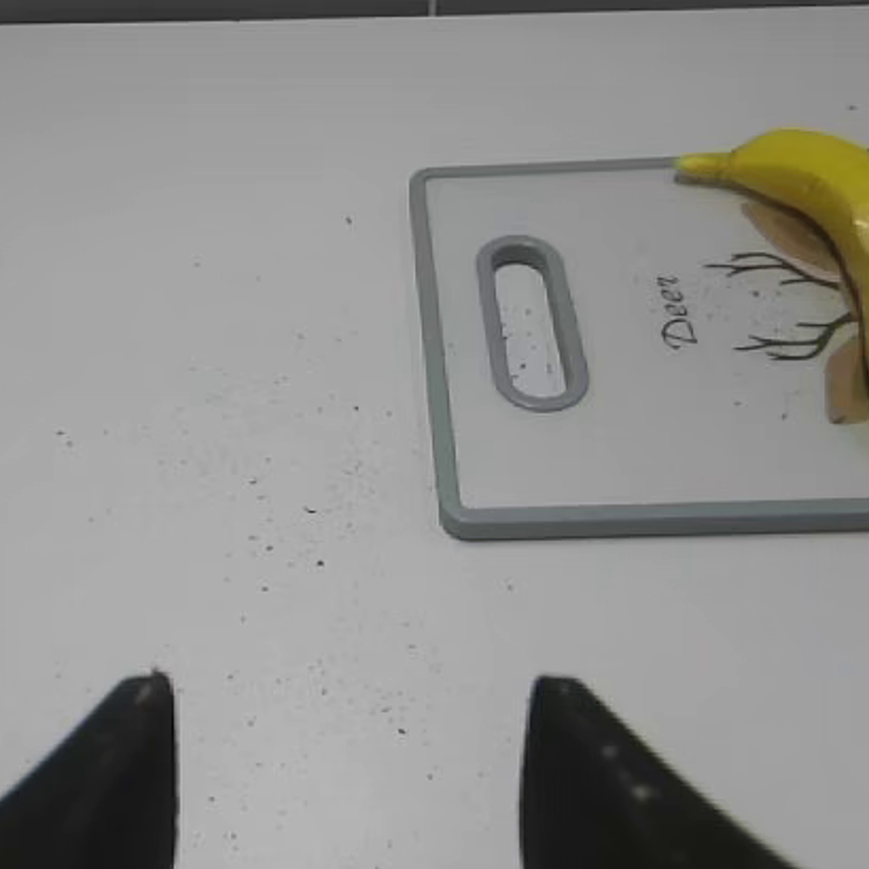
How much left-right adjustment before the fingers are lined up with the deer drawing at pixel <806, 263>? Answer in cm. right by 22 cm
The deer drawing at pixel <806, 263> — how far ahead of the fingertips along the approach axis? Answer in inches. 15 in
